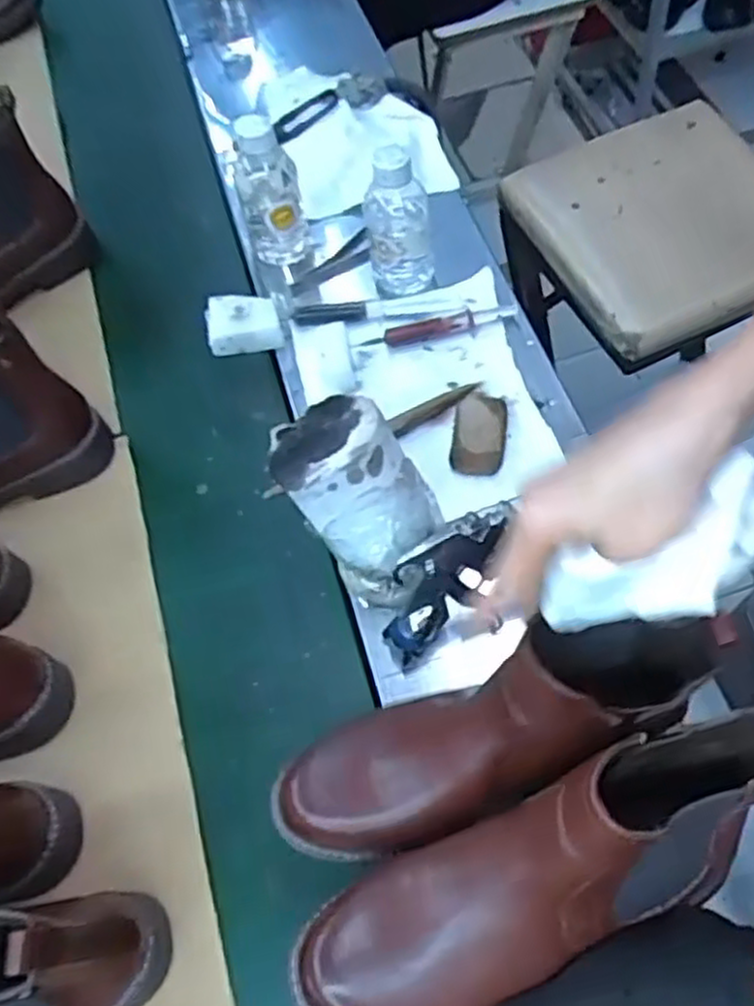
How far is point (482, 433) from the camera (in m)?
0.619
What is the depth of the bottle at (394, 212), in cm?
67.6
